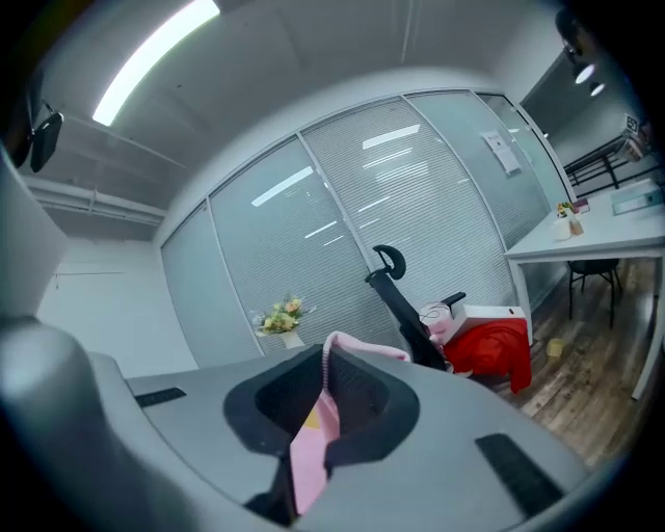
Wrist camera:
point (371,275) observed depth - 30.0 in
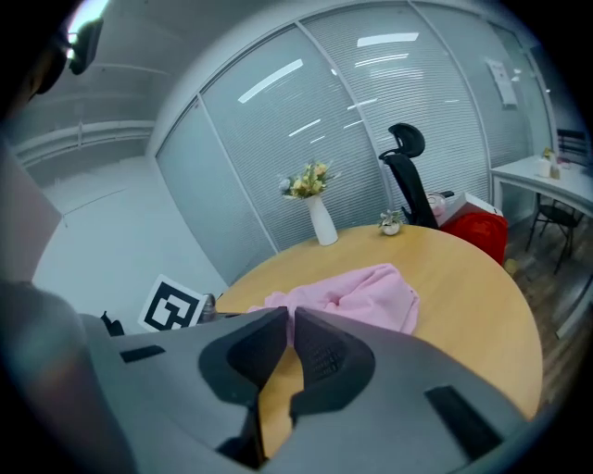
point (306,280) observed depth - 18.8 in
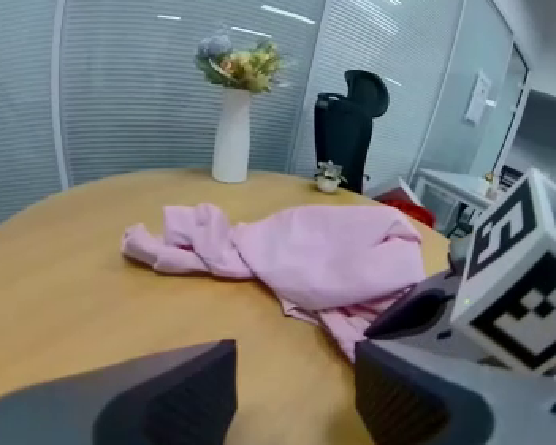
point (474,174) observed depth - 88.8 in
